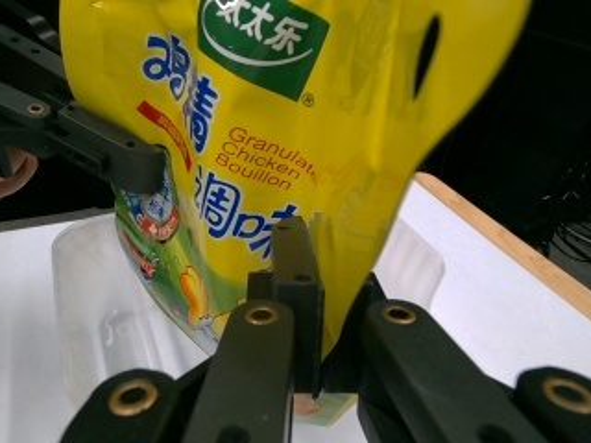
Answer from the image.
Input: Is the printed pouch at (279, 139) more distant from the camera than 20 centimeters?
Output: Nope.
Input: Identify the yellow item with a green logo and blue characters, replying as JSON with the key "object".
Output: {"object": "bag of granulated chicken bouillon"}
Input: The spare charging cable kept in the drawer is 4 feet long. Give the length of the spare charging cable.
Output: 4 feet
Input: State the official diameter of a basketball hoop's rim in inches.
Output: A regulation basketball rim is 18 inches in diameter.
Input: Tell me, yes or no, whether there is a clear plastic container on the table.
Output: Yes, there is a clear plastic container on the table.
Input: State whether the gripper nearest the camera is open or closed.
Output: The gripper is closed on the item it is holding.
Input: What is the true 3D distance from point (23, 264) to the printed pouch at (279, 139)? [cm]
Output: Roughly 34.0 centimeters in a straight line.
